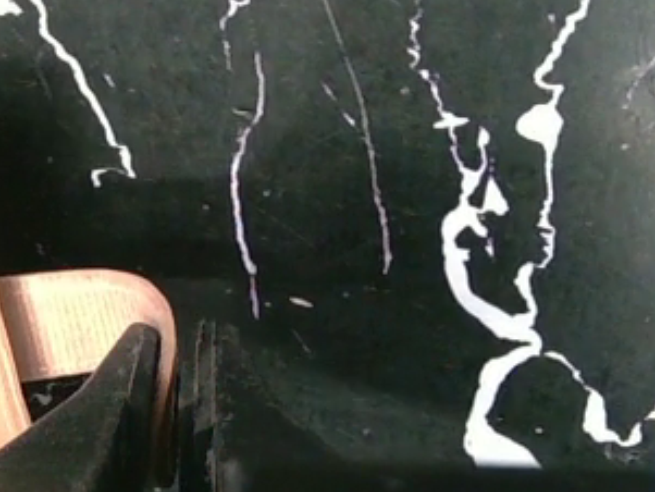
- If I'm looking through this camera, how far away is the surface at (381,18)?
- ~15 centimetres
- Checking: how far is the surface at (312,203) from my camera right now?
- ~17 centimetres
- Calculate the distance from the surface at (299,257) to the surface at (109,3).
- ~6 centimetres
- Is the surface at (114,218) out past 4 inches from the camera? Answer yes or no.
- yes
